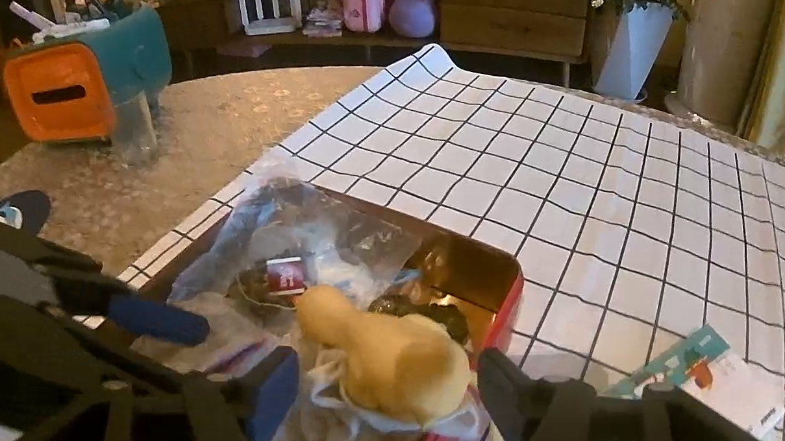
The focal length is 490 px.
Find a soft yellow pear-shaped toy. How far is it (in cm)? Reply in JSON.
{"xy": [406, 369], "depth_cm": 18.1}
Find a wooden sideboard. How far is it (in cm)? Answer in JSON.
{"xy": [524, 6], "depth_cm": 142.8}
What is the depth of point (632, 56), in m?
1.453
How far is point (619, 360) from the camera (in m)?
0.276
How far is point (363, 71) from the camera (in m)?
0.609
